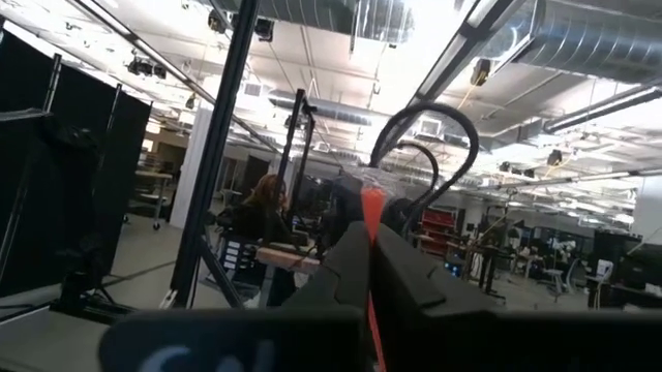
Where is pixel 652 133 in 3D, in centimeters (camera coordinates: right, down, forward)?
(380.7, -60.0, 390.4)

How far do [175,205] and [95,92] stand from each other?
247.9cm

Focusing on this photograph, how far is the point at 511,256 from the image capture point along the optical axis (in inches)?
194.85

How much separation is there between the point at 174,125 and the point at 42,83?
2.896 meters

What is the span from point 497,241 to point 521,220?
1.656 feet

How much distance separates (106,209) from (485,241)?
4880 millimetres

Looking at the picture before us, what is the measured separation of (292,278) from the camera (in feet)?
7.176

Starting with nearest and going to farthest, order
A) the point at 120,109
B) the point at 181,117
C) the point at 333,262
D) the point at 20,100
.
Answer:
the point at 333,262, the point at 20,100, the point at 120,109, the point at 181,117

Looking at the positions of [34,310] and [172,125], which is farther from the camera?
[172,125]

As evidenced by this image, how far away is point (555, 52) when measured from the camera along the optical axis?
239.8 cm

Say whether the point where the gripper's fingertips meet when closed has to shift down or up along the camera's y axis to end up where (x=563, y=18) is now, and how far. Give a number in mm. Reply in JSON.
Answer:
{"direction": "up", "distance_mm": 1126}

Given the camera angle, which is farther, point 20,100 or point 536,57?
point 536,57

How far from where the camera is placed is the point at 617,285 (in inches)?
129.04

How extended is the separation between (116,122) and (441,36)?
110.55 inches

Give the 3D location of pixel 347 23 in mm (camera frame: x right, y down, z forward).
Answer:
(132, -1228, 2528)

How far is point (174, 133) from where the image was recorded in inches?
196.29

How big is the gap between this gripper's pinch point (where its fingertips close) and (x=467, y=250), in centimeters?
539.8

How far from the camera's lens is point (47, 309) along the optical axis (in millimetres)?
2343

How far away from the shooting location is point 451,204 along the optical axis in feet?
17.191

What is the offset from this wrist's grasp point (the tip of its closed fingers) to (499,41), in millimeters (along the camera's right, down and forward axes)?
(1199, -1040, 2256)

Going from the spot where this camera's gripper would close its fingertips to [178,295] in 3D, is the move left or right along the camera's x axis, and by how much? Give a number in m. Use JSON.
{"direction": "left", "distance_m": 0.354}

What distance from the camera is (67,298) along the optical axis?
2.558 ft

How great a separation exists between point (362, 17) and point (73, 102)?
2.210 m

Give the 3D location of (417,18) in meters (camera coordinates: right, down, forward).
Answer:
(0.635, -1.208, 2.404)

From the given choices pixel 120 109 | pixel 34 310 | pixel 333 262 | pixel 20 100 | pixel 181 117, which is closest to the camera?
pixel 333 262

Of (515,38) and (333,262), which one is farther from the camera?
(515,38)

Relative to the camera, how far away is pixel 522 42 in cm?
229.1
